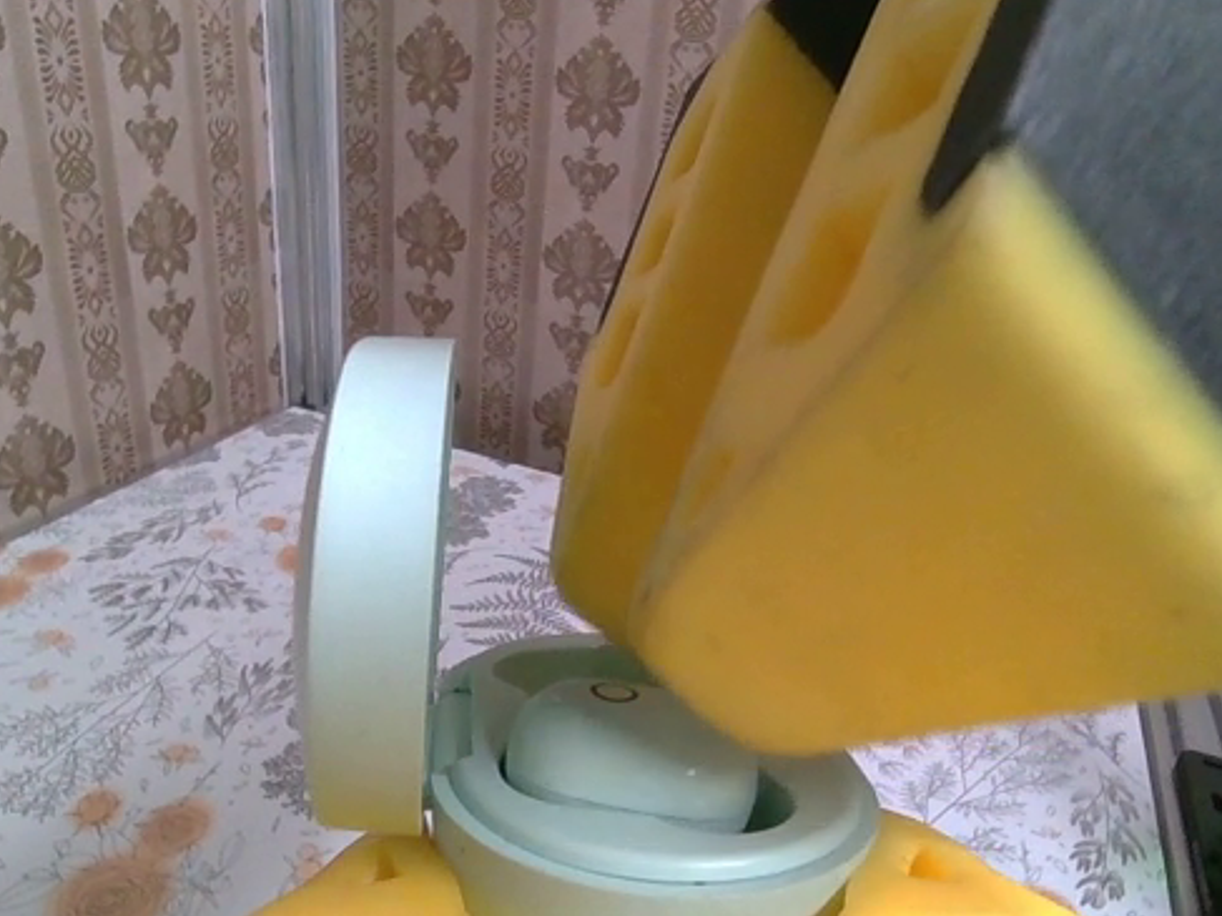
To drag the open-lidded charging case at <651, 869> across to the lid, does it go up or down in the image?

up

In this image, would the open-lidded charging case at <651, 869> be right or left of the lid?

right

